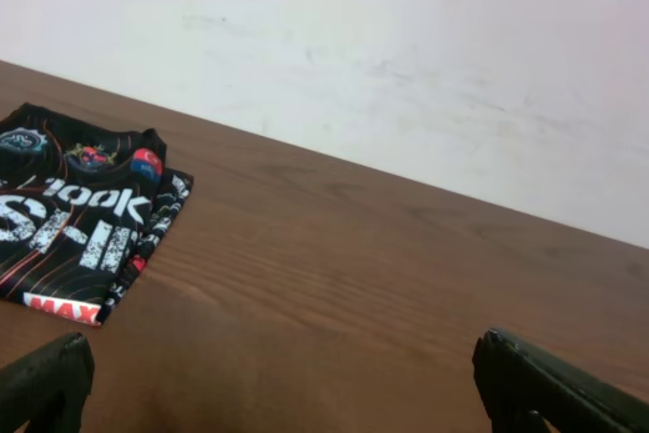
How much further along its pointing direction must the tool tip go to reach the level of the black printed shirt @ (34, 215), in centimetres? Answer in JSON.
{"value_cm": 19.6}

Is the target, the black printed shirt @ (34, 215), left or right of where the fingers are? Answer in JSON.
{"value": "left"}

